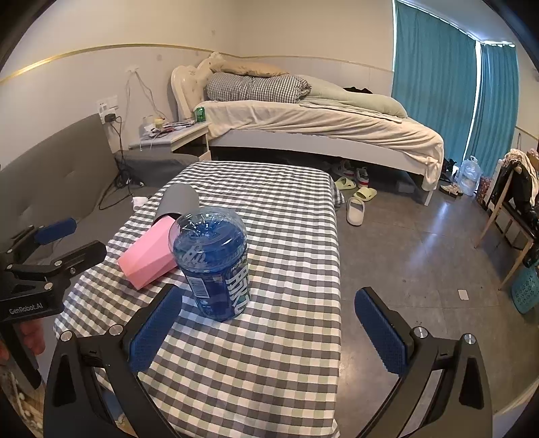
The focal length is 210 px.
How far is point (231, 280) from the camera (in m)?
0.179
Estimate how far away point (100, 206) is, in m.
0.771
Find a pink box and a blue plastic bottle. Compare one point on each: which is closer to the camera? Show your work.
Pink box: pixel (148, 259), depth ≈ 22.0 cm
Blue plastic bottle: pixel (206, 241), depth ≈ 16.5 cm
Compare the depths: 16.5 < 22.0
Answer: blue plastic bottle
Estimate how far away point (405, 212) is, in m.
1.276
